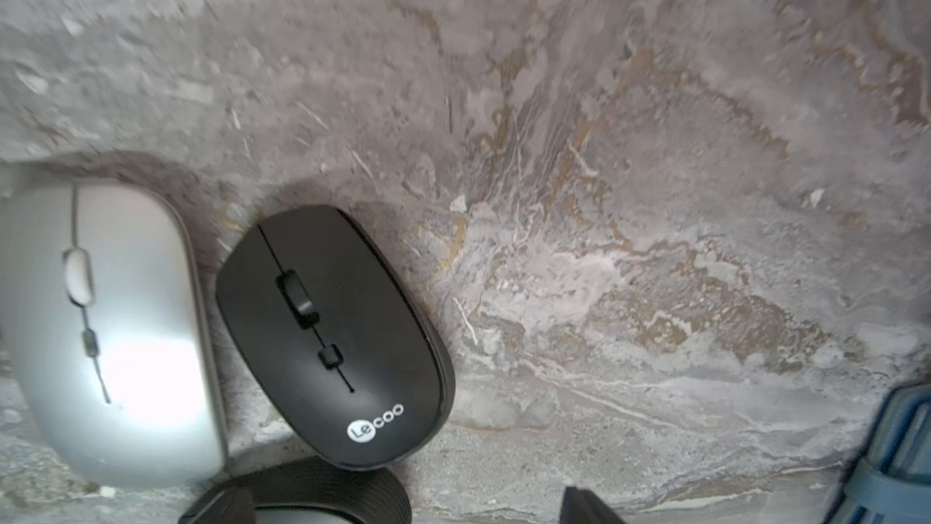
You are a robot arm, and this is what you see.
> If the photo were rotated 180 degrees, which side of the white mouse at (94,287) would the top black mouse at (344,352) be on, left or right?
left
> Turning the image 90 degrees counterclockwise, in which half would the white mouse at (94,287) land, bottom or top?
bottom
